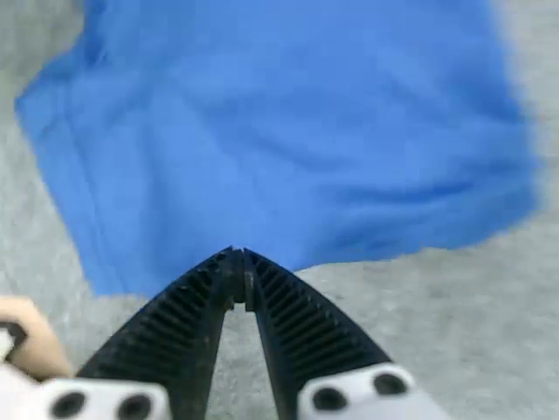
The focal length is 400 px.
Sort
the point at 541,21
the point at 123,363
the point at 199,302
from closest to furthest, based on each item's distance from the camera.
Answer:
the point at 123,363 < the point at 199,302 < the point at 541,21

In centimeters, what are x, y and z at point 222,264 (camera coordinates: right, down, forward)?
(-1.6, 1.9, 12.2)

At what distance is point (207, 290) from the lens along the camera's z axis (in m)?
0.110

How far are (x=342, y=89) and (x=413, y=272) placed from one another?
0.111 meters

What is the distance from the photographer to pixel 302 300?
10.5cm

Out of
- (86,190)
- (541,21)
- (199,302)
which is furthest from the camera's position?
(86,190)

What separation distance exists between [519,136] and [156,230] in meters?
0.189

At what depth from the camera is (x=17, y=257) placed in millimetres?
222

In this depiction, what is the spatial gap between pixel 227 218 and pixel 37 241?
0.105m

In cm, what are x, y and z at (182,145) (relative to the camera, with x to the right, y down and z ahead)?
(-4.5, -2.9, 19.6)

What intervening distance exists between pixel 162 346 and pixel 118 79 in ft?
0.448

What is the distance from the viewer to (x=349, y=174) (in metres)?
0.200

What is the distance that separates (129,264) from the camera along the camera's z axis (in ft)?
0.733

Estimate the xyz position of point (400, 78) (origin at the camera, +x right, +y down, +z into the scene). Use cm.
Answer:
(5.8, -5.8, 18.2)

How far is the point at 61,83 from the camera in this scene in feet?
0.601

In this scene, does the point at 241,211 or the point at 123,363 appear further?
the point at 241,211

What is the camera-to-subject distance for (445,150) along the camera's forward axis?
0.195m

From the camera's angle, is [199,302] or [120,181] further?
[120,181]

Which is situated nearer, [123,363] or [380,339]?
[123,363]

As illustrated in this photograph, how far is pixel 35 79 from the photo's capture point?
18.3cm

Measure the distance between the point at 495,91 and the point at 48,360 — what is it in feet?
0.979

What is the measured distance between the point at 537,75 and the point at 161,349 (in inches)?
7.64

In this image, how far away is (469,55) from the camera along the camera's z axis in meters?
0.177
